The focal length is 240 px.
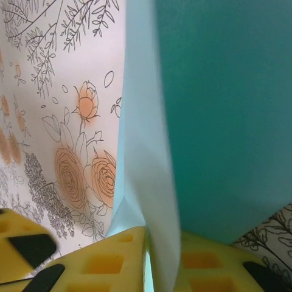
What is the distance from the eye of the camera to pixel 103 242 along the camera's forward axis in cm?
7.6

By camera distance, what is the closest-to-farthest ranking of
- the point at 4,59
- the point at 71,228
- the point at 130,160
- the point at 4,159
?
the point at 130,160 → the point at 71,228 → the point at 4,59 → the point at 4,159

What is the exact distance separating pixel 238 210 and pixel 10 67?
19.0 centimetres

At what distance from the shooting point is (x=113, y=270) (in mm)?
69

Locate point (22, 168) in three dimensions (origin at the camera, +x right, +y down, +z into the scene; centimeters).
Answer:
(-11.2, 2.0, 21.7)

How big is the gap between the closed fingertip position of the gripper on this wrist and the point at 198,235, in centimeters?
2.1

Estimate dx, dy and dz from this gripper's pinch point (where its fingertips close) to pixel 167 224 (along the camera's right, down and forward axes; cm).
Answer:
(0.4, -1.0, -1.7)

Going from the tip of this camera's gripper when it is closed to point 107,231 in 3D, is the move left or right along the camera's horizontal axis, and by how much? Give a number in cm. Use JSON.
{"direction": "left", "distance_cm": 2.3}

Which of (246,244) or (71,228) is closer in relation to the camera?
(246,244)

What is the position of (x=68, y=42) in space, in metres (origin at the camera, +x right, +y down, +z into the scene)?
(-0.037, -0.050, 0.114)

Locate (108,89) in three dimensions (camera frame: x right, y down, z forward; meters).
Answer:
(-0.016, -0.024, 0.099)

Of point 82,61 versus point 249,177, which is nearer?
point 249,177

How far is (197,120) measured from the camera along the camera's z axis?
68 millimetres

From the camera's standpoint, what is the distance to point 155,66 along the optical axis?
7.3 cm

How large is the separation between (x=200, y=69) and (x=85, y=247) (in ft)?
0.20

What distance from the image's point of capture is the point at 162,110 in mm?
74

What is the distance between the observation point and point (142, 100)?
80mm

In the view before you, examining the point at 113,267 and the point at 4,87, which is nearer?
the point at 113,267

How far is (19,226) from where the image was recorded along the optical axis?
0.13m

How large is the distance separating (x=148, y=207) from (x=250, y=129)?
0.147 feet

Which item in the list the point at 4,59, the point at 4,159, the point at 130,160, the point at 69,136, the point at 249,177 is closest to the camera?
the point at 249,177

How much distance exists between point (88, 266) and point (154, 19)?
73 millimetres

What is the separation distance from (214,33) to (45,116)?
0.12m

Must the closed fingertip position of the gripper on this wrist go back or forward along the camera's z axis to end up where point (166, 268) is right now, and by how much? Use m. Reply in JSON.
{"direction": "back", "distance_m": 0.026}

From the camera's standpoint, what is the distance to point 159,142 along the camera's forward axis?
7.7 centimetres

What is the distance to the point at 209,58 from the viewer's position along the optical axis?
0.06 metres
